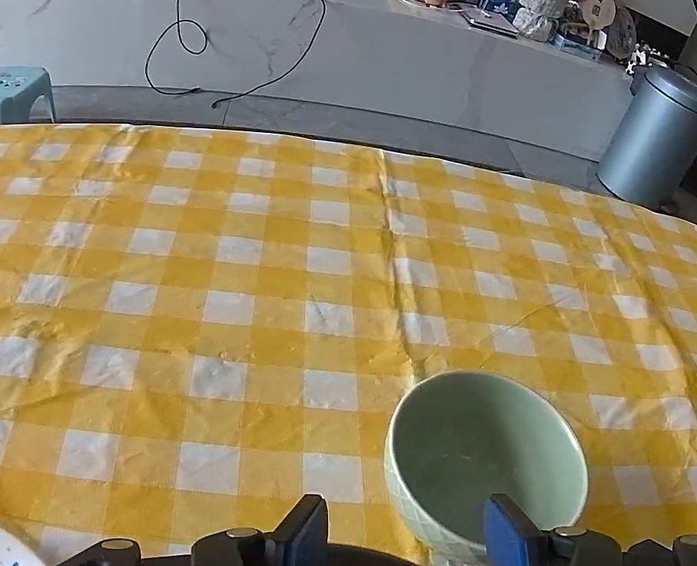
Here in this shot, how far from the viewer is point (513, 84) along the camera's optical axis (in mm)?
1441

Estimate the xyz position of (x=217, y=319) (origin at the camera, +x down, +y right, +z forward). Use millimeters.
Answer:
(20, -76, 325)

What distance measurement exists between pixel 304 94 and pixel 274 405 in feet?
4.172

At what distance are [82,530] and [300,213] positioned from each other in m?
0.266

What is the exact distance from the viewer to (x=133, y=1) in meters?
1.216

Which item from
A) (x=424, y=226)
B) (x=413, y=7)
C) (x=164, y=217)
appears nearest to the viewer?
(x=164, y=217)

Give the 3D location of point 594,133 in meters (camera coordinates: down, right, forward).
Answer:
(-0.461, 0.703, 1.537)

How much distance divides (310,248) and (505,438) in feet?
0.615

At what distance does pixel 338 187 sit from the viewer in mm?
450

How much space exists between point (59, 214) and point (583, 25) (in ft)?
5.051

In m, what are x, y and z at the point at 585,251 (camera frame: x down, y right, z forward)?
(-0.031, 0.201, 0.462)

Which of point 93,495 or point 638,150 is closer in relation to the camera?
point 93,495

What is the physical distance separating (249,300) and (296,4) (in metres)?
1.166

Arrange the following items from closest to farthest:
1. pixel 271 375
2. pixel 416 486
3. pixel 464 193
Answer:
pixel 416 486
pixel 271 375
pixel 464 193

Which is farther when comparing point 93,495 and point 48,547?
point 93,495

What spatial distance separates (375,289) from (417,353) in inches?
2.24

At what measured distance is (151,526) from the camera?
22.7 centimetres

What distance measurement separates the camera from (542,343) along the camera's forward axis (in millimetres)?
364

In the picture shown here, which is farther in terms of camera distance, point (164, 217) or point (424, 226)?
point (424, 226)

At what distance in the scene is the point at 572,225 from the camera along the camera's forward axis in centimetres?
49.3

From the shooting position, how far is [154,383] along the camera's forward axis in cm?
28.5

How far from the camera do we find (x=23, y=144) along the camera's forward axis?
1.413ft

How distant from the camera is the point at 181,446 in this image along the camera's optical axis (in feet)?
0.854
